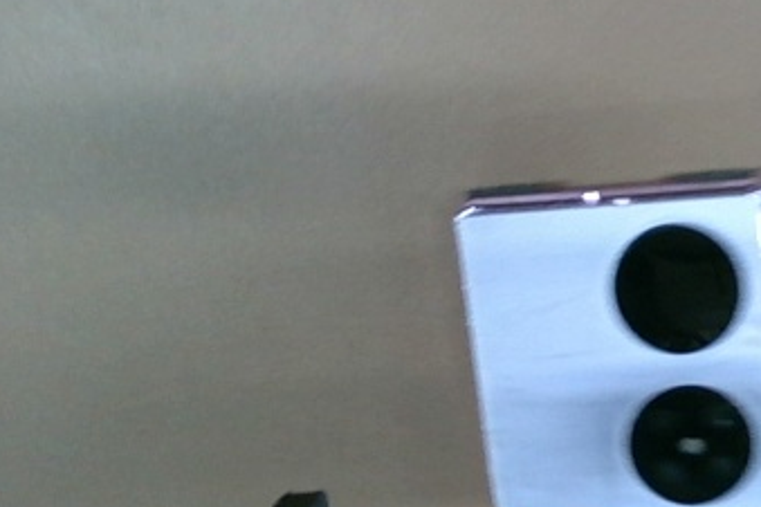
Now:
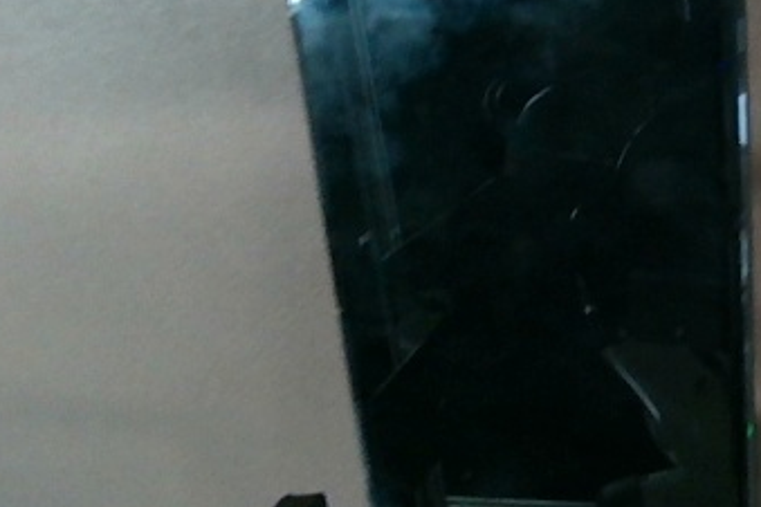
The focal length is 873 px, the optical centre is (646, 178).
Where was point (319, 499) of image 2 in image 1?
on the gripper
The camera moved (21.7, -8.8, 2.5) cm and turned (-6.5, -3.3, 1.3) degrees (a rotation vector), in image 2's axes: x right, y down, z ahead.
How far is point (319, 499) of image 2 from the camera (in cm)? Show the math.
In image 1: it moves with the camera, so can't triangulate
Depth: about 14.6 cm
